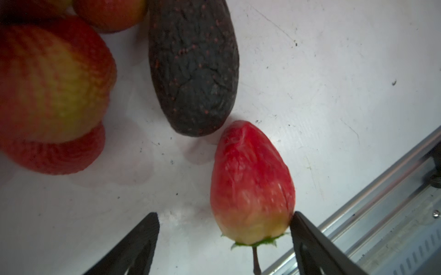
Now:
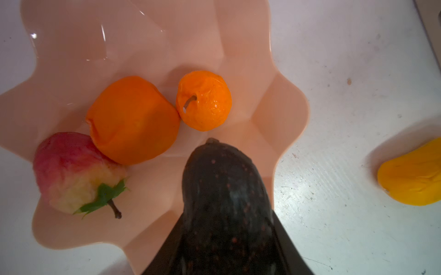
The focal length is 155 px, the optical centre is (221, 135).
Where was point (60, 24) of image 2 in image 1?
out of view
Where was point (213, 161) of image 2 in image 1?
moved
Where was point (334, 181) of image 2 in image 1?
out of view
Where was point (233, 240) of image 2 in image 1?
moved
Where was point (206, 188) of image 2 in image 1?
moved
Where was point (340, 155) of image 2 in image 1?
out of view
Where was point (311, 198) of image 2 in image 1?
out of view
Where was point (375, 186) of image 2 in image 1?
out of view
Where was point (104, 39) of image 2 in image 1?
out of view
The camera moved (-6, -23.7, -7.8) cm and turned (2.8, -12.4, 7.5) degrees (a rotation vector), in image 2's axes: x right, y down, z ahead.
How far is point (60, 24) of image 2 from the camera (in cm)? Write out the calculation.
Match in image 1: out of view, so can't triangulate
Estimated depth ~ 13.2 cm
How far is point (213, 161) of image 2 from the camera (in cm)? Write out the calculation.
Match in image 1: it moved, so can't triangulate
Estimated depth ~ 6.7 cm
